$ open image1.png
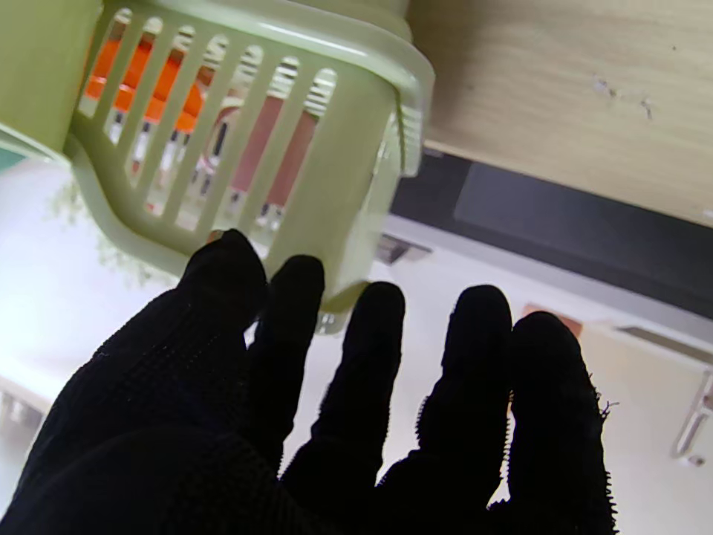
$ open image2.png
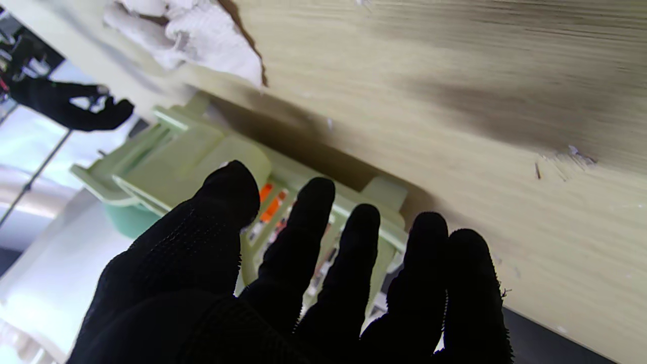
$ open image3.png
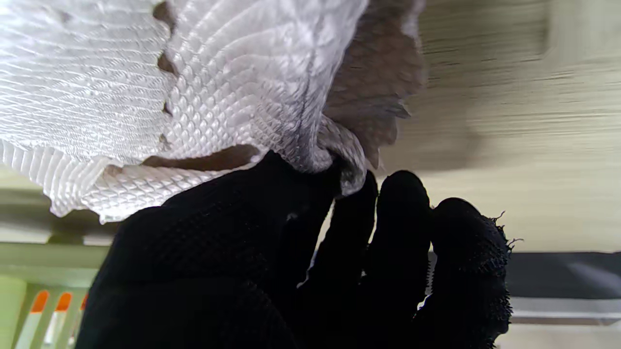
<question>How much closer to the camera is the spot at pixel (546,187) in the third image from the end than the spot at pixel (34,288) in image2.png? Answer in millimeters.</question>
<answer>284</answer>
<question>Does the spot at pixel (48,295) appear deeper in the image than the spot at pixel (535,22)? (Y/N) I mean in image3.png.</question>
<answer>Y</answer>
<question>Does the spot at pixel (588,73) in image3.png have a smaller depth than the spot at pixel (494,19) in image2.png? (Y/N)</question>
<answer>Y</answer>
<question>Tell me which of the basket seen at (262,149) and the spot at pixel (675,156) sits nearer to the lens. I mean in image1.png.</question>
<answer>basket seen at (262,149)</answer>
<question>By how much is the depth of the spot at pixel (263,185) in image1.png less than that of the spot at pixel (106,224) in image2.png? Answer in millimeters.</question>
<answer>708</answer>
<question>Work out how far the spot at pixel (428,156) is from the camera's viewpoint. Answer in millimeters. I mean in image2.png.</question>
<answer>235</answer>
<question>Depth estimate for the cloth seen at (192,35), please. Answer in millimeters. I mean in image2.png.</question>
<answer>246</answer>
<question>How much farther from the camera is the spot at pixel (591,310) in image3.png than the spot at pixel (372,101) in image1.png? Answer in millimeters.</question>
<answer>308</answer>
